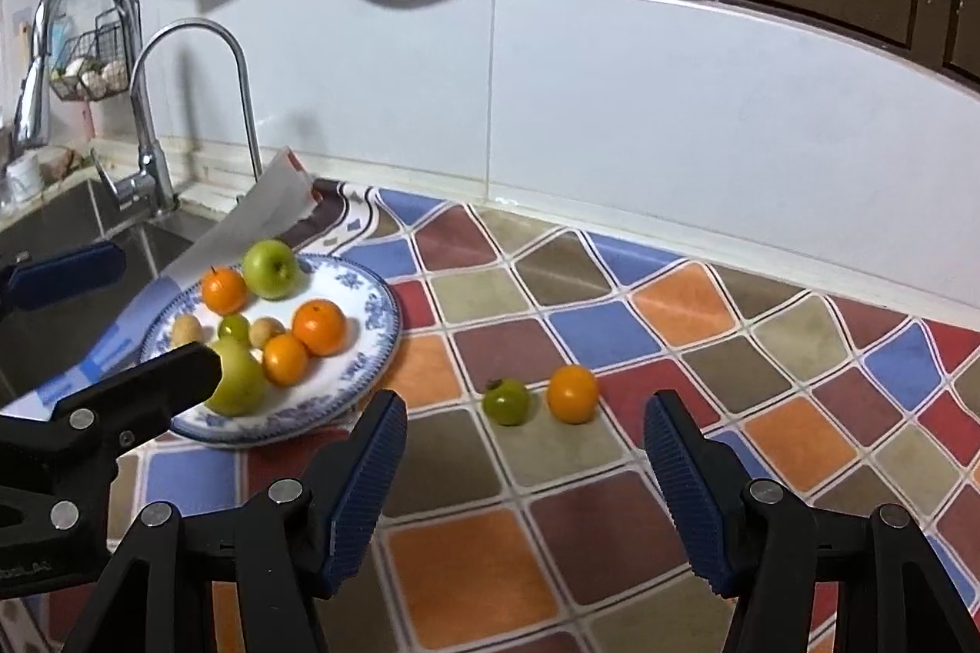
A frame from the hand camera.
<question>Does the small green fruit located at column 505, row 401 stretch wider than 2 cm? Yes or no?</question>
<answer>Yes</answer>
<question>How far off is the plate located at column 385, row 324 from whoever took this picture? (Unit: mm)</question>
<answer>~336 mm</answer>
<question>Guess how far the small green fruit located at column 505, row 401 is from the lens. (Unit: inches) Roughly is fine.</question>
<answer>~11 in</answer>
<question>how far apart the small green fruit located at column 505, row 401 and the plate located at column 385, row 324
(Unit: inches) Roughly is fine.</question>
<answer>~5 in</answer>
